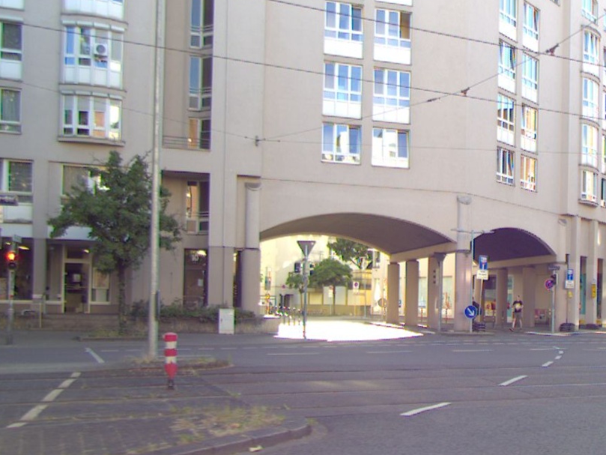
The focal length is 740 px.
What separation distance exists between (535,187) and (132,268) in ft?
71.2

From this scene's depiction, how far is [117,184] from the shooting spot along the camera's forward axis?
90.2 feet

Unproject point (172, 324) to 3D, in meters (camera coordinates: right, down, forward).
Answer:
(-5.12, 3.84, 31.16)

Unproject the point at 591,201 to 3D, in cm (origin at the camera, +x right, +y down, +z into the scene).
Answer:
(1788, -170, 4382)

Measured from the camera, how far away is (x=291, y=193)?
3393cm

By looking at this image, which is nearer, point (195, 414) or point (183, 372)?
point (195, 414)

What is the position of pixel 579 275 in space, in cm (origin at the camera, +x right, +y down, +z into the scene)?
(1864, 302, 4747)

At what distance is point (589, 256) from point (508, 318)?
6.61 meters

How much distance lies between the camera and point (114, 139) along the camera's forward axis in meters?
32.3

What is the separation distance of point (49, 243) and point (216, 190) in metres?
7.72

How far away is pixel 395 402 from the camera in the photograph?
29.9 ft

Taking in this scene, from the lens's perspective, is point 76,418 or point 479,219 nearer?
point 76,418

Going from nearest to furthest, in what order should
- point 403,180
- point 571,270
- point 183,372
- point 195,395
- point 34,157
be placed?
point 195,395 → point 183,372 → point 34,157 → point 403,180 → point 571,270

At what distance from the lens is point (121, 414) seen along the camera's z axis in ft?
26.4

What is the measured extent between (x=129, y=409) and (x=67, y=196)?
20.0 m

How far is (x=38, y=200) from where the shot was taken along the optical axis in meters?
31.9

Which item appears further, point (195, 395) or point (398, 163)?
point (398, 163)

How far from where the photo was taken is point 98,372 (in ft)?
42.5

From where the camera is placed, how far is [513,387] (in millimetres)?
10989

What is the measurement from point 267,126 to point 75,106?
302 inches

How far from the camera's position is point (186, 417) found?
779cm

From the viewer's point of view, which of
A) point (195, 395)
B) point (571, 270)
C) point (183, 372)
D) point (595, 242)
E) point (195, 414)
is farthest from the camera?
point (595, 242)

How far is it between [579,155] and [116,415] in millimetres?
39514
